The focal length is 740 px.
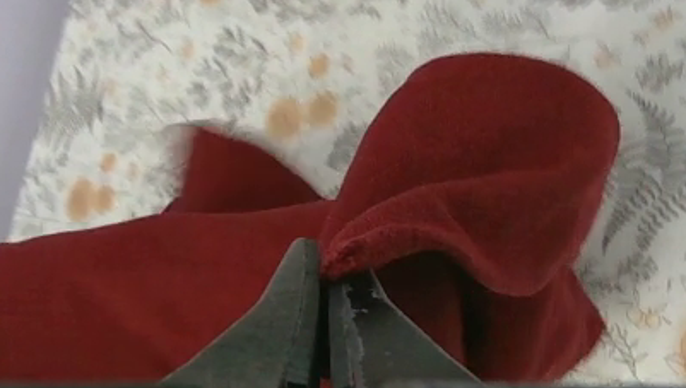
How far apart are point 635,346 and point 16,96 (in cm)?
74.1

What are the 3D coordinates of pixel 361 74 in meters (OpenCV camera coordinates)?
(0.015, -0.095, 0.582)

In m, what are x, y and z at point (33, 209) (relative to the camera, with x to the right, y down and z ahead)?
(-0.346, 0.017, 0.820)

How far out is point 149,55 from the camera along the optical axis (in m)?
0.746

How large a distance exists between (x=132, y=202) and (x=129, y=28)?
196 mm

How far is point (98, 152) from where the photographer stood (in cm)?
76.6

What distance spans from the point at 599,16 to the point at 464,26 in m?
0.098

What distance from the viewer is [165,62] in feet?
2.391

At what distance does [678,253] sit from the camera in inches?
16.74

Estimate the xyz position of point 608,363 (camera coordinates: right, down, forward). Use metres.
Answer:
(0.154, 0.098, 0.438)

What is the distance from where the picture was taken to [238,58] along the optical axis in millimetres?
667

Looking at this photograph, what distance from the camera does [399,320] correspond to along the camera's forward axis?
0.327ft

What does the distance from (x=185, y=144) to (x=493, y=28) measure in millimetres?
312

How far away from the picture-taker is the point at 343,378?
0.274 feet

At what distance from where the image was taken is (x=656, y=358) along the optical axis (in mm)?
423

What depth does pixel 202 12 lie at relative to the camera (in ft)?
2.328

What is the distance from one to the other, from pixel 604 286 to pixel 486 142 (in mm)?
274
